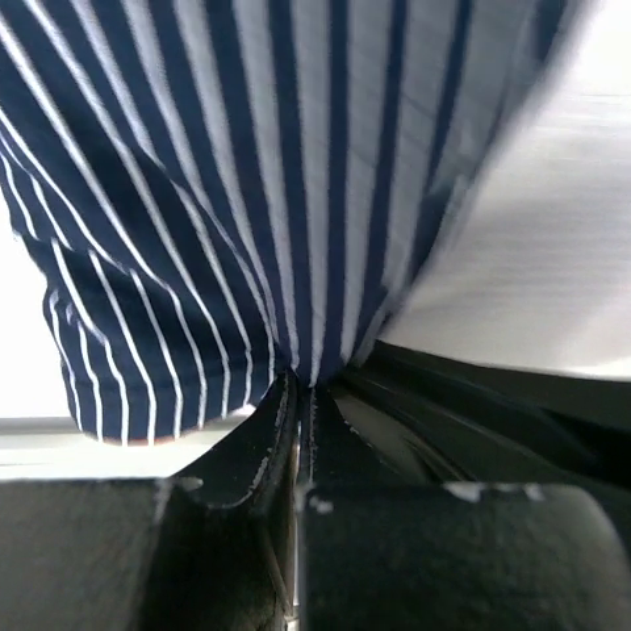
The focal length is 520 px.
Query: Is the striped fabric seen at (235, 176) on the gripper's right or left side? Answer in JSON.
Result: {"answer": "left"}
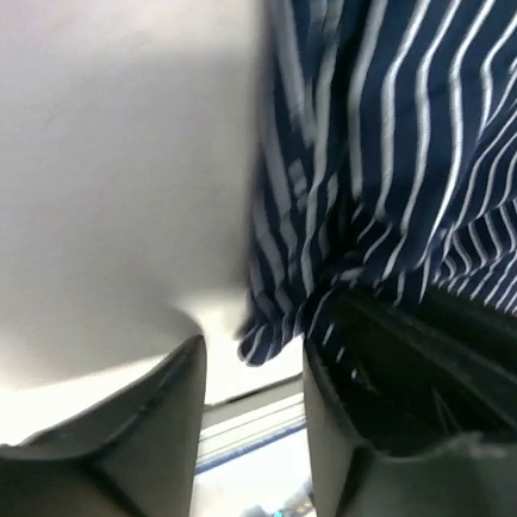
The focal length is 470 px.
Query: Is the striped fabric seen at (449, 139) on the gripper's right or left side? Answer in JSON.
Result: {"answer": "right"}
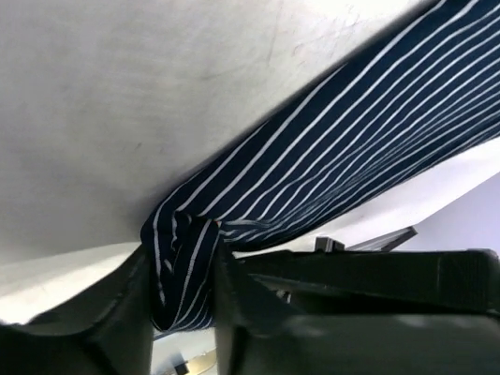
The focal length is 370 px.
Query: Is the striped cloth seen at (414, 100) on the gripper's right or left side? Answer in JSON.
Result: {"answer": "right"}
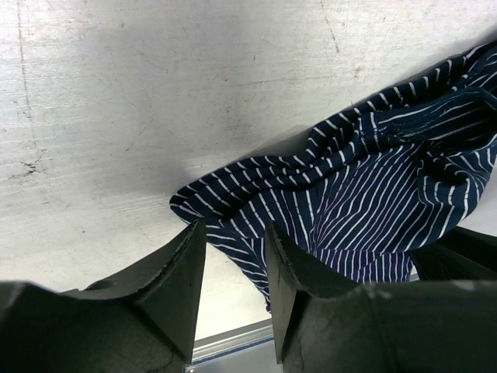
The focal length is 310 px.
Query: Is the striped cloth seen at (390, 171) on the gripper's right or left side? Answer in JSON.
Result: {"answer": "right"}
